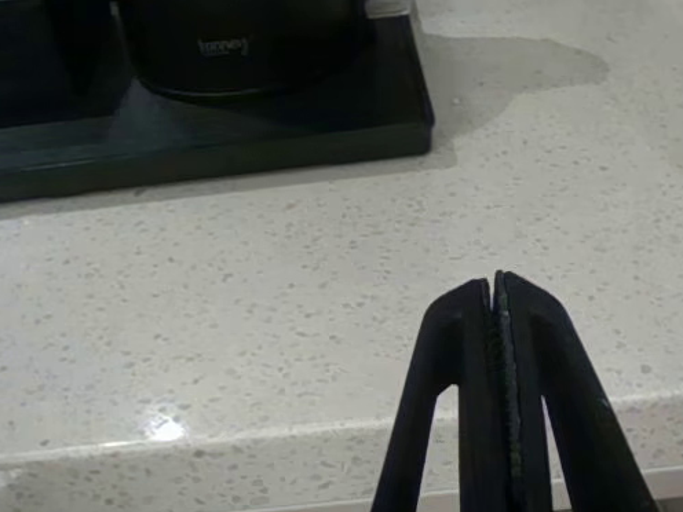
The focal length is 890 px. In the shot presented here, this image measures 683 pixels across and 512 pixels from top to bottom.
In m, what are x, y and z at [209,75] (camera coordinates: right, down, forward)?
(-0.064, -0.088, 0.463)

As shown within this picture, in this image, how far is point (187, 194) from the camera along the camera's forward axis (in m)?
0.40

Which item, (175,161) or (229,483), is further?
(175,161)

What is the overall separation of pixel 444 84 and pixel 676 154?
12.3cm

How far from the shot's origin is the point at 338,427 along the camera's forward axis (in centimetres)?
28.6

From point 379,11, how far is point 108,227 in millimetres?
209

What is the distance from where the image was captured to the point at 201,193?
396mm

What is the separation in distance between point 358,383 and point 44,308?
12.6 cm

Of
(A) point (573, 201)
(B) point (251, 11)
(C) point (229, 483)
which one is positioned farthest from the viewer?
(B) point (251, 11)

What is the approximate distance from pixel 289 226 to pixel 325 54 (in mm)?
138

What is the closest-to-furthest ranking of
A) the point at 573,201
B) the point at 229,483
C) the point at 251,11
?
the point at 229,483 → the point at 573,201 → the point at 251,11

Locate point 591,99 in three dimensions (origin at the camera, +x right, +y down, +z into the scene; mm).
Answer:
(121, -74, 430)

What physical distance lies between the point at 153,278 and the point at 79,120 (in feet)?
0.45

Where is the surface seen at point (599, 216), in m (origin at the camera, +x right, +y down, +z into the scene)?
(0.105, -0.015, 0.358)

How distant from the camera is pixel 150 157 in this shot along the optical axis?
39.8 cm

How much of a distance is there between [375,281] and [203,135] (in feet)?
0.40

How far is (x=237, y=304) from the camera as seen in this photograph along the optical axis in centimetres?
33.6

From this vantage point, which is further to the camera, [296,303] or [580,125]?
[580,125]

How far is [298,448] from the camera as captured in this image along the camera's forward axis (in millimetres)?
289

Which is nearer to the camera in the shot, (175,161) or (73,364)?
(73,364)

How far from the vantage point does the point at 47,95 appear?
474 mm

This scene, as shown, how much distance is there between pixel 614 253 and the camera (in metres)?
0.34

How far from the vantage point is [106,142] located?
420 millimetres
